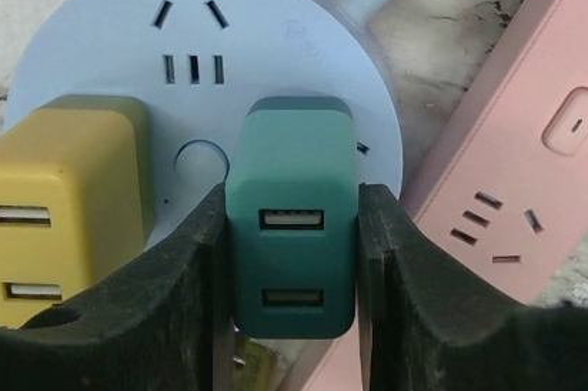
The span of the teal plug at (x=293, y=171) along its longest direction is 55 mm.
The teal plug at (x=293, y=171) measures 25 mm across.
